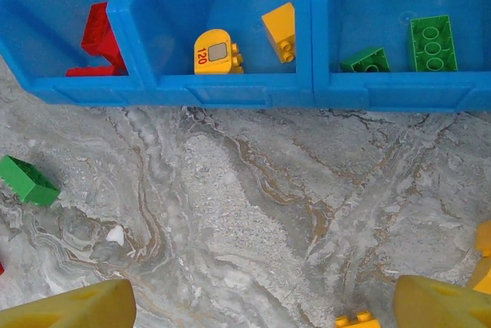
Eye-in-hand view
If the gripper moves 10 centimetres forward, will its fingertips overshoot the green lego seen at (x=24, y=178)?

no

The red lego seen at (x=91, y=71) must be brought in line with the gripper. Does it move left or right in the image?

right

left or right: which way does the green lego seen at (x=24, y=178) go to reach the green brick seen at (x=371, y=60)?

right

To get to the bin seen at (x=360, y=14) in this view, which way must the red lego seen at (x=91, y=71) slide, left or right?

right

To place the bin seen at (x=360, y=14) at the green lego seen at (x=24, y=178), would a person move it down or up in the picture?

down

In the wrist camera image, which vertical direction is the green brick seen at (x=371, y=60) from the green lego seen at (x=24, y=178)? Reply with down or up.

up

